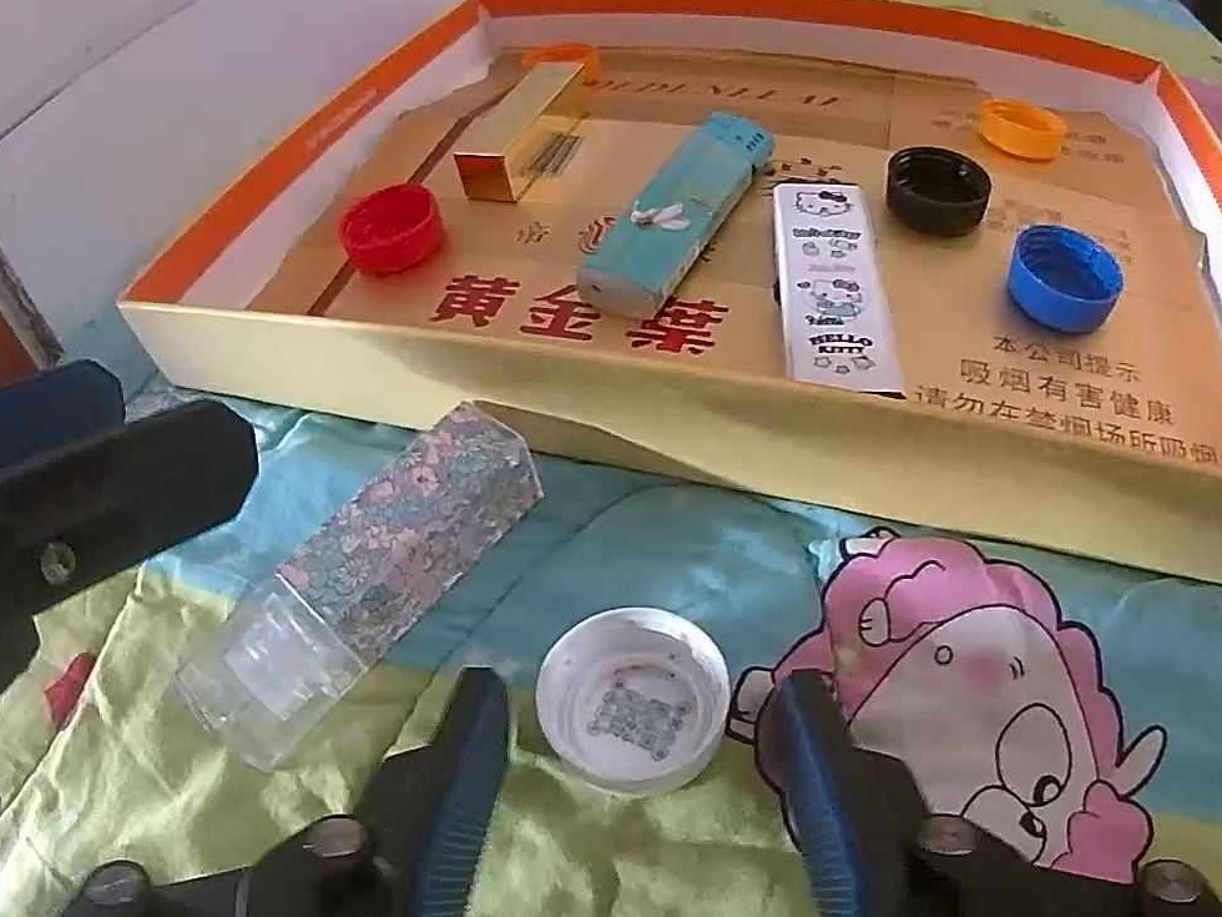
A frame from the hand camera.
Q: Suppose a bug flipped the camera feed horizontally. Would the white cap @ (x=631, y=690) then show up to the right or left of the red cap @ (x=395, y=228)?
[a] right [b] left
A: [b] left
Q: Which direction, right or left, would the white cap @ (x=631, y=690) need to go to end up on the other side of the red cap @ (x=395, y=228) as seen by the camera?
[a] right [b] left
A: [b] left
Q: Suppose the image is rotated 180 degrees. Which of the white cap @ (x=631, y=690) or the red cap @ (x=395, y=228) would end up nearer the top edge?
[a] the white cap [b] the red cap
A: [a] the white cap
Q: Which would a lidar pulse from the camera bounce back from sooner: the red cap @ (x=395, y=228) or the white cap @ (x=631, y=690)?
[a] the white cap [b] the red cap
A: [a] the white cap
